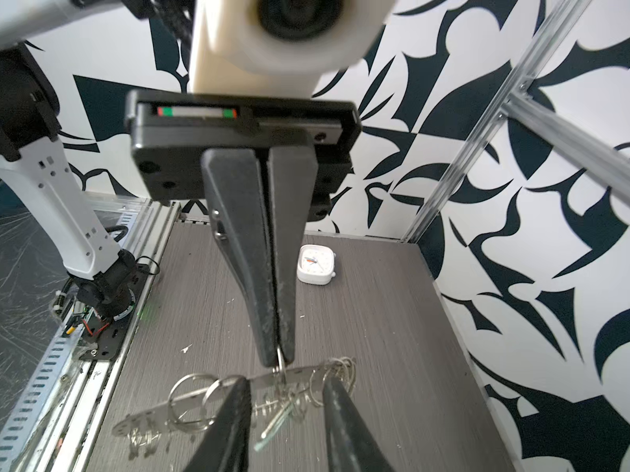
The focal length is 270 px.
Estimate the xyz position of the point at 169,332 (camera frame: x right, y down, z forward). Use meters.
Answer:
(-0.291, 0.180, 0.495)

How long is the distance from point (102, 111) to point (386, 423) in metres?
0.834

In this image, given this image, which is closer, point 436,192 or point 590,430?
point 590,430

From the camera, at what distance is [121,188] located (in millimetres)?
675

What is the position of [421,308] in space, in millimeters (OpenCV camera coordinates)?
(262, 174, 692)

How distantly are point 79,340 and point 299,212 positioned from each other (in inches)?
22.21

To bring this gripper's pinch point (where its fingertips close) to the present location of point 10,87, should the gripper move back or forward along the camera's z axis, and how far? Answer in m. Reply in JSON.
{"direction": "forward", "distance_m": 0.138}

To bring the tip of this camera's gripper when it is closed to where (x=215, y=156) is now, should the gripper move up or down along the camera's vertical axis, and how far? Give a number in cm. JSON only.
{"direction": "up", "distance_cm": 7.9}

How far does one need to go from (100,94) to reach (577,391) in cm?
102.2

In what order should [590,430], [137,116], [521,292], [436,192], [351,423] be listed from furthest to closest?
[436,192], [521,292], [590,430], [137,116], [351,423]

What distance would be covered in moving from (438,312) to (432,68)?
1.725 ft

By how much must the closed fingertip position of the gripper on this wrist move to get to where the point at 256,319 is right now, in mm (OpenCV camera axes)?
(-12, -22, 6)

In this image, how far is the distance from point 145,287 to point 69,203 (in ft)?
0.902

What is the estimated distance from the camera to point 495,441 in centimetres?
52.7

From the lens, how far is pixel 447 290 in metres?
0.752

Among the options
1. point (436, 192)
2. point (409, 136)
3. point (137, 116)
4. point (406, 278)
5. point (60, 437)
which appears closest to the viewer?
point (137, 116)

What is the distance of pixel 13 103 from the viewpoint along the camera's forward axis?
0.234 m

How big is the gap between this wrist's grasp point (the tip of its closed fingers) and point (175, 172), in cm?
9.0

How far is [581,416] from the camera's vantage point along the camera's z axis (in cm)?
46.3

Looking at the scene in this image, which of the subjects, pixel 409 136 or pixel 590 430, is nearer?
pixel 590 430

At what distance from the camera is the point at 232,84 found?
0.102 m

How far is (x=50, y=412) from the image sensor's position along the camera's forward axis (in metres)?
0.369

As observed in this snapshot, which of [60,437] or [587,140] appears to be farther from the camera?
[587,140]

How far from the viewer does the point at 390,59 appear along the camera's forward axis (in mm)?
554

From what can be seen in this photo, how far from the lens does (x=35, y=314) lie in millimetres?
444

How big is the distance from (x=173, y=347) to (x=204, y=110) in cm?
50.5

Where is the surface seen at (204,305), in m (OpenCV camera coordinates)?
(-0.241, 0.142, 0.548)
